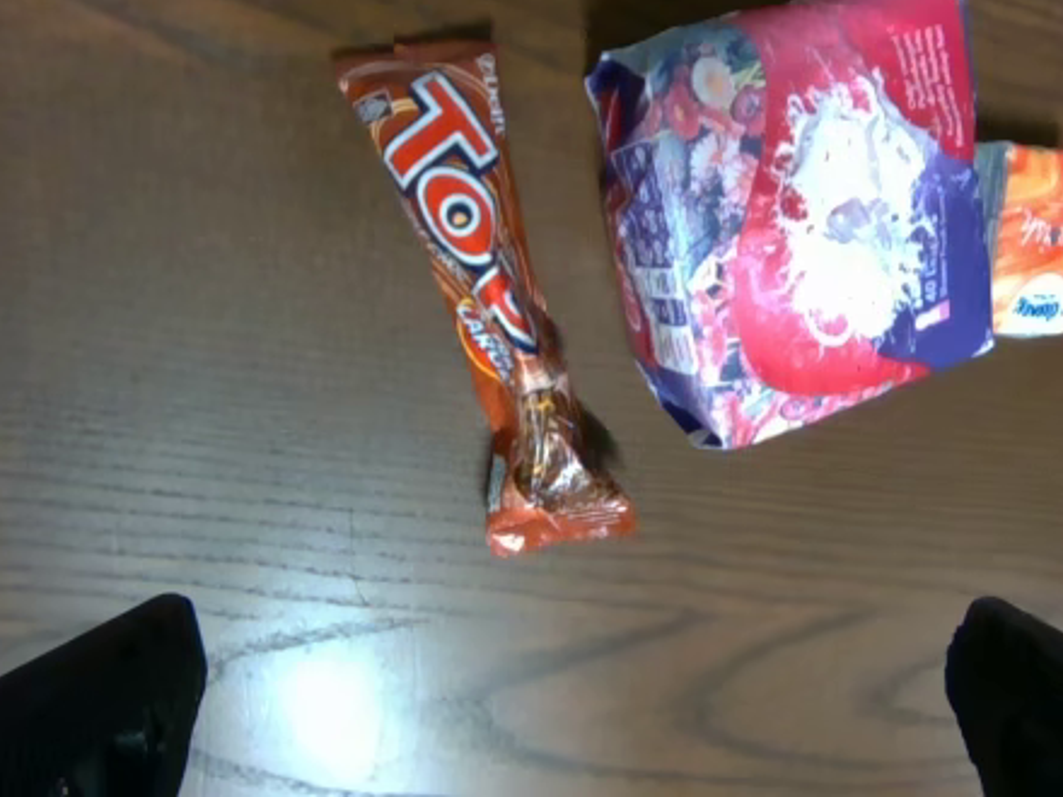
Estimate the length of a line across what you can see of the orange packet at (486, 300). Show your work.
True span ≈ 16.8 cm
Opposite edges: (410, 46), (558, 538)
Apparent span = sqrt((558 - 410)^2 + (538 - 46)^2) = 514 px
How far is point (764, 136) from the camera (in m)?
0.228
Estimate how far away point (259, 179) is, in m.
0.245
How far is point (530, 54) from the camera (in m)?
0.264
